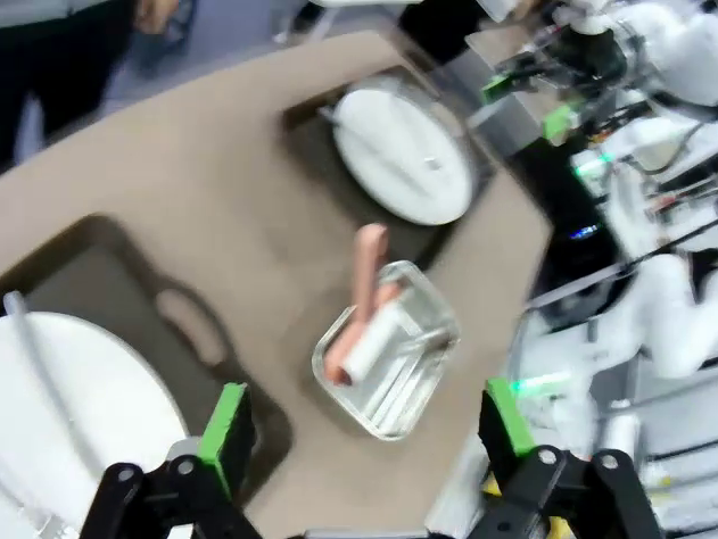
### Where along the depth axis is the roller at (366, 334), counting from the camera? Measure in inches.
approx. 16.4 inches

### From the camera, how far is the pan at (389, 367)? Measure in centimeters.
approx. 47.6 centimeters

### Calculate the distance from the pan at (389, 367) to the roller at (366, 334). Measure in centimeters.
approx. 8.2 centimeters

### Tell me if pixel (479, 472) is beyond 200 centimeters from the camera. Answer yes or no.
no

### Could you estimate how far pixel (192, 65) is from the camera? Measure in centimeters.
approx. 156.5 centimeters

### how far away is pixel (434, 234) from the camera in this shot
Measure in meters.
approx. 0.614 meters

